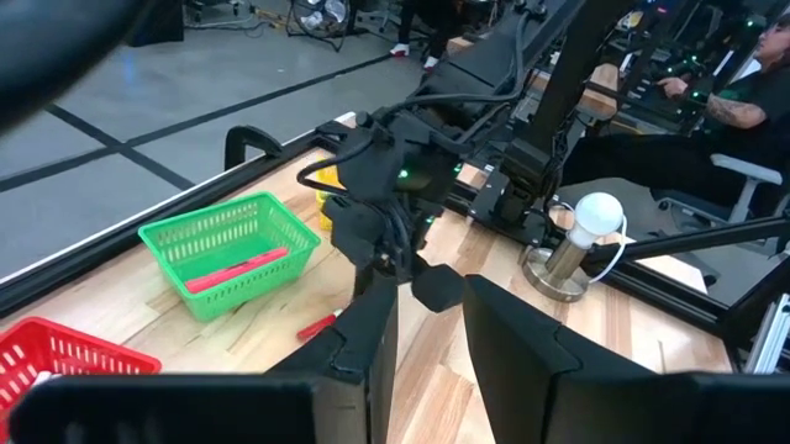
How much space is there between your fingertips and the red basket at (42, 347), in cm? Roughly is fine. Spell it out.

Thirty-six centimetres

